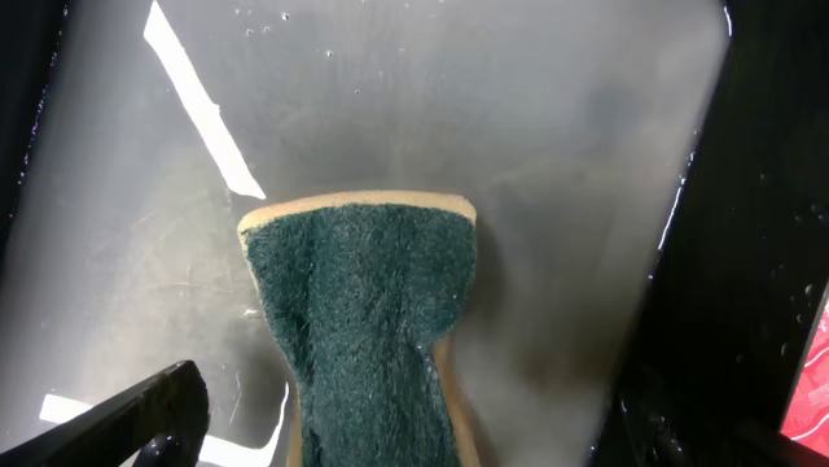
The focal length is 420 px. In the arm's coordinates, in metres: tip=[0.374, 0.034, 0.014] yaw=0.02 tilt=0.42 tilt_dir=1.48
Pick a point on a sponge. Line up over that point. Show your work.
Sponge: pixel (363, 323)
Spot straight below the gripper: (411, 383)
Error right in the image ≈ -0.011 m
Error up in the image ≈ 0.015 m
Image right, in the arm's axes = (cos(yaw), sin(yaw)) = (cos(0.02), sin(0.02)) = (1.000, 0.020)
Image up, in the arm's axes = (-sin(yaw), cos(yaw)) = (-0.020, 1.000)
Move = error right × image right + error up × image up = -0.011 × (1.000, 0.020) + 0.015 × (-0.020, 1.000) = (-0.011, 0.015) m
Target = tip + move = (0.374, 0.034) + (-0.011, 0.015) = (0.363, 0.049) m
Length of the move = √((-0.011)² + 0.015²) = 0.019 m
Lined up to begin with (within 0.02 m)? 0.019 < 0.02, so yes
